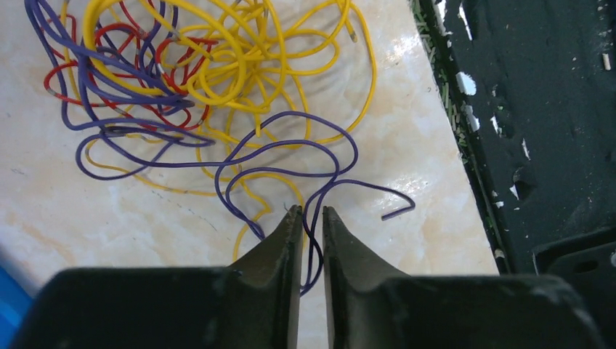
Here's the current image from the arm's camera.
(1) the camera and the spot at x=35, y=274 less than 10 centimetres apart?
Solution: No
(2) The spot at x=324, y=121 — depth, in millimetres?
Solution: Around 153 millimetres
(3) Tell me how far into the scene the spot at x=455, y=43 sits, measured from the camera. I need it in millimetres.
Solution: Around 135 millimetres
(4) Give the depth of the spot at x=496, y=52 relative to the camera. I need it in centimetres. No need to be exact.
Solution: Around 13 centimetres
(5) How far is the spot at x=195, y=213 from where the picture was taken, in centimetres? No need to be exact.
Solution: Around 18 centimetres
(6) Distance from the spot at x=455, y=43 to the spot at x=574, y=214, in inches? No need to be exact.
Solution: Around 4 inches
